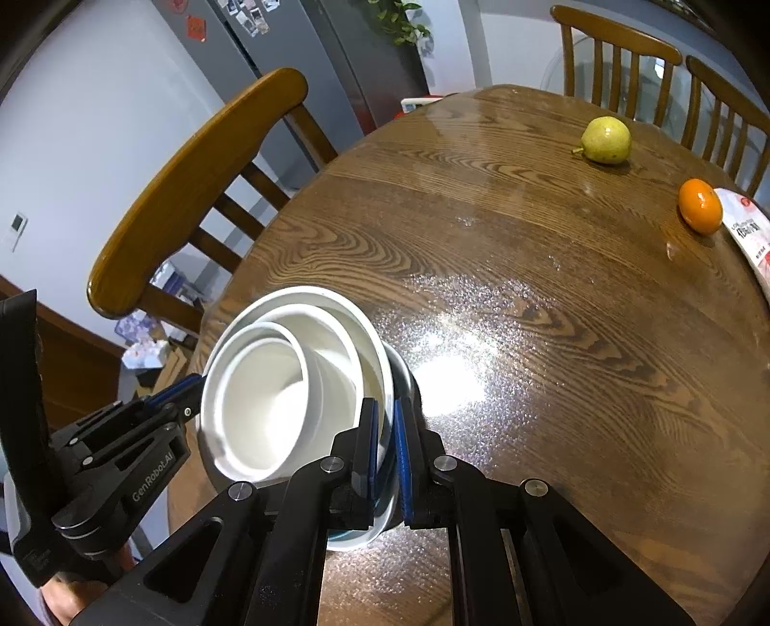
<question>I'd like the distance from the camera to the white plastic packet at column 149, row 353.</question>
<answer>111.1 cm</answer>
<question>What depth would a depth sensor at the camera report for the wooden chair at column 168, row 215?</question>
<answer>28.4 cm</answer>
